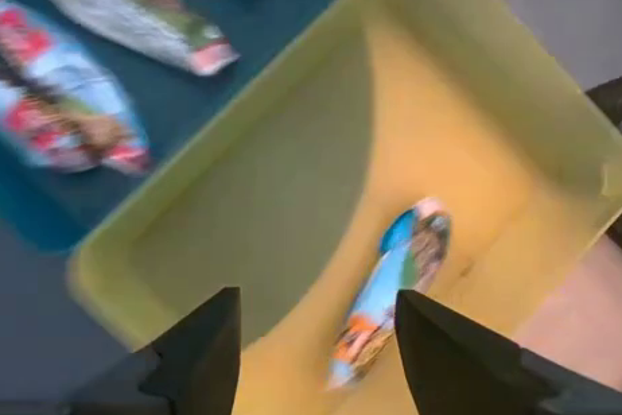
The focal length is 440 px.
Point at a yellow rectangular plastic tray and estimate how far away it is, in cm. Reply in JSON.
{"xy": [416, 104], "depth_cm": 30.1}
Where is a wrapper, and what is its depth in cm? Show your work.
Location: (413, 247)
Endpoints: (334, 389), (439, 202)
Apparent span = √((439 − 334)² + (389 − 202)²) = 214 px
Actual span ≈ 13.7 cm
Distance from the camera = focal length × actual span / apparent span = 440 × 13.7 / 214 = 28.2 cm
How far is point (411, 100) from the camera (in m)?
0.301
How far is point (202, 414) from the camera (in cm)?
6.7
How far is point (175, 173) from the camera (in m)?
0.236
